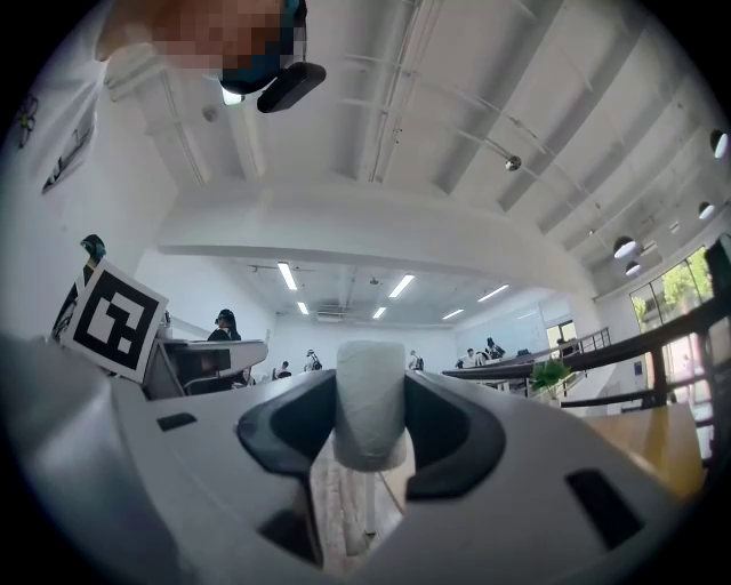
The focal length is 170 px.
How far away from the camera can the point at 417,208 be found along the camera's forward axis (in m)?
2.186

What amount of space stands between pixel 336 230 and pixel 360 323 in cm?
506.1

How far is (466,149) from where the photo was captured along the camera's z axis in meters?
1.830

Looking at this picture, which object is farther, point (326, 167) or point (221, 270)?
point (221, 270)

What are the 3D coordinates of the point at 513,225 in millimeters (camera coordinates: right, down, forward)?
(2885, -1233, 2734)

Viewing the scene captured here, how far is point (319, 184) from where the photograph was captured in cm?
201.7

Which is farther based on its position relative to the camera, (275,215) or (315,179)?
(315,179)

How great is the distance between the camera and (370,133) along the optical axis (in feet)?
5.188

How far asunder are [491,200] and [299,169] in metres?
3.407

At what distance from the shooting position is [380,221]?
1956 mm

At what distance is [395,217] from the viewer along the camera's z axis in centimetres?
202.5

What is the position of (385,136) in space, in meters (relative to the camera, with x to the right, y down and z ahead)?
(0.193, -1.743, 1.610)

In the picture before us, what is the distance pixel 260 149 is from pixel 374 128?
144.7cm

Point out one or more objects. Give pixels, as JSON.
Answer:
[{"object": "white cylindrical roll", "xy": [368, 401]}]

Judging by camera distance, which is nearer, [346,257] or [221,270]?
[346,257]

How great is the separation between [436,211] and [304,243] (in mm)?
1847

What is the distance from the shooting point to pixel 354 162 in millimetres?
2042

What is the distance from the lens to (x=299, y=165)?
1.990 m
